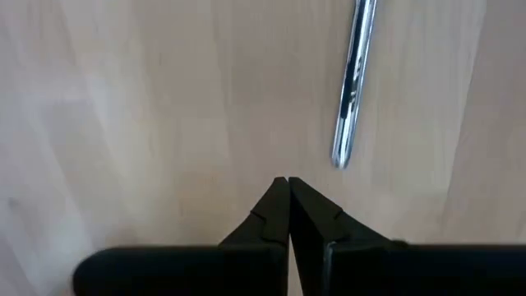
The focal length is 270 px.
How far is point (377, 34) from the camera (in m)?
0.141
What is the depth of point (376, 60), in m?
0.146
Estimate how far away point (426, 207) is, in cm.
17.4
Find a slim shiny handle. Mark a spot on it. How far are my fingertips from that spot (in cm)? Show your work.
Where the fingertips would meet: at (287, 192), depth ≈ 10.9 cm
Slim shiny handle: at (342, 159), depth ≈ 17.0 cm
Forward = object depth - fingertip depth = 17.0 - 10.9 = 6.1 cm
Right of the fingertips ≈ 4.1 cm
Down from the fingertips ≈ -1.0 cm
Straight-line distance = sqrt(forward^2 + right^2 + down^2) = sqrt(6.1^2 + 4.1^2 + (-1.0)^2) = 7.4 cm
